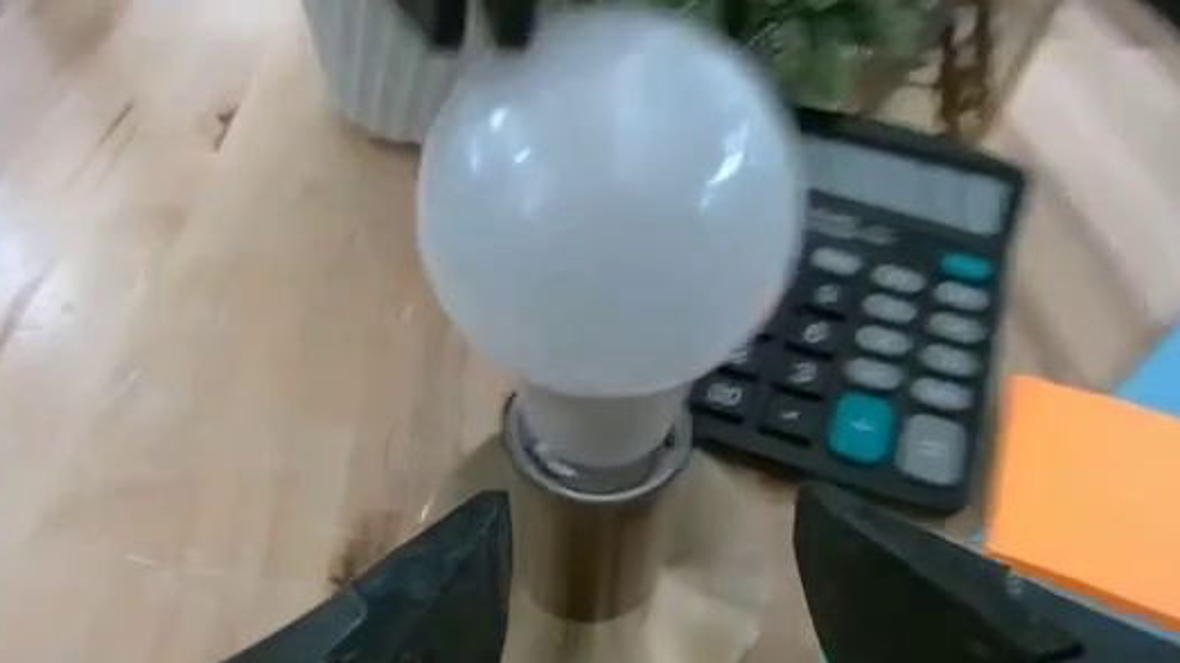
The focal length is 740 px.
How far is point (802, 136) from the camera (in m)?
0.286
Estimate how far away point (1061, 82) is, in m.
0.393
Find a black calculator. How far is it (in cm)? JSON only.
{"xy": [847, 395], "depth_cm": 23.3}
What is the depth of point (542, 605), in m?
0.182
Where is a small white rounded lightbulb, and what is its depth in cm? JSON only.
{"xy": [612, 190], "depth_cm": 9.1}
